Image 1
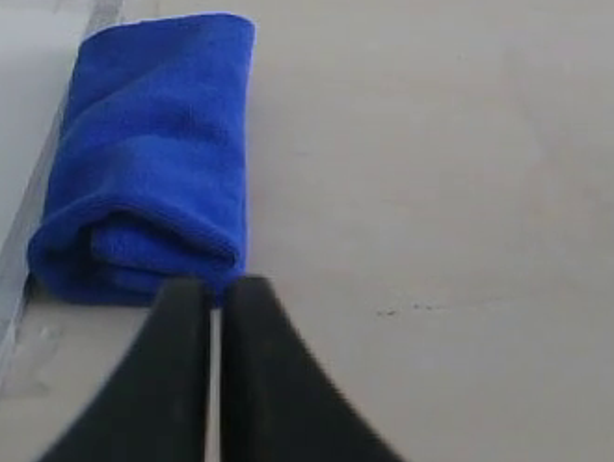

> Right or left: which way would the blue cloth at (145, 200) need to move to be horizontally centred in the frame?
Right.
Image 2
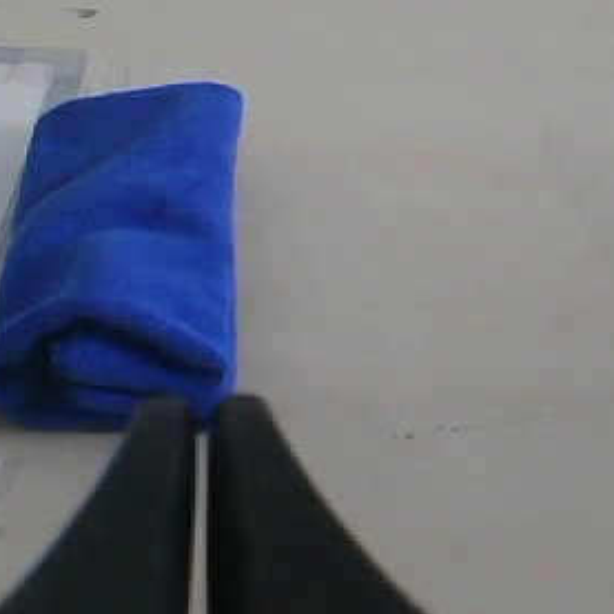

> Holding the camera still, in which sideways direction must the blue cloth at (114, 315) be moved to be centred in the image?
Right.
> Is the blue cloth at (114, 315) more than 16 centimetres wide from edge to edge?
No.
